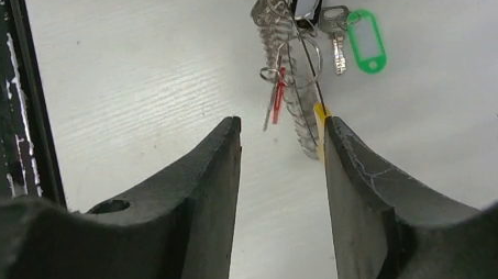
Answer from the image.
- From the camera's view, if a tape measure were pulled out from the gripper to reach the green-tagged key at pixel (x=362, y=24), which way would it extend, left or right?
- right
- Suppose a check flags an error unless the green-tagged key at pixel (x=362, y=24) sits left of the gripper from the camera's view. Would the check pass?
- no
